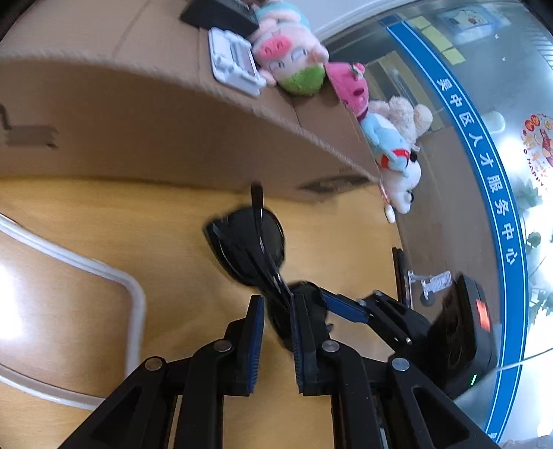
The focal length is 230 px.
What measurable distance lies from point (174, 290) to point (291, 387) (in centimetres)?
13.1

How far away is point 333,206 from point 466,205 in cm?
59.7

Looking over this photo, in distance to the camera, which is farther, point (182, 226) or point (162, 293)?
point (182, 226)

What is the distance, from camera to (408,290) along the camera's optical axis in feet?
1.71

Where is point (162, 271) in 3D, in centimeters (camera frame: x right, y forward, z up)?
(-6.6, 12.1, -2.7)

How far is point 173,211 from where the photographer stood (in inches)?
5.41

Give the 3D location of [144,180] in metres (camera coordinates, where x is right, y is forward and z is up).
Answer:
(-0.083, 0.127, 0.029)

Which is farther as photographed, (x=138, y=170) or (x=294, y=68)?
(x=294, y=68)

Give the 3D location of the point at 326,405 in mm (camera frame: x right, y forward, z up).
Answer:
(53, 186, -192)

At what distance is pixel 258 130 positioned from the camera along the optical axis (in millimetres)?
99

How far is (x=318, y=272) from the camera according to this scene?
0.792ft

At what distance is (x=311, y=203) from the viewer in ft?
0.90

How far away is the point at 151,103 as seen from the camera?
0.211 feet

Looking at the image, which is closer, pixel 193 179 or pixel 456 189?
pixel 193 179

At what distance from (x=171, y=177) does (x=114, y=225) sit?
0.05m

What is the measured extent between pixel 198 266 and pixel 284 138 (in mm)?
93

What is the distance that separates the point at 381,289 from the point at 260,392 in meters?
0.33

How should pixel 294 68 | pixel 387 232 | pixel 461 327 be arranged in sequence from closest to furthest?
pixel 461 327 → pixel 294 68 → pixel 387 232

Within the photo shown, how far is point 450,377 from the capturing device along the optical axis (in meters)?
0.09

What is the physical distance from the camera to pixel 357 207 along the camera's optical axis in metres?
0.41

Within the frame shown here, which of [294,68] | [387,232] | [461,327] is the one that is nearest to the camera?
[461,327]

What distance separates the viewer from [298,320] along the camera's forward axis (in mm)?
91

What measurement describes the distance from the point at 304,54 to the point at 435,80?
734 mm
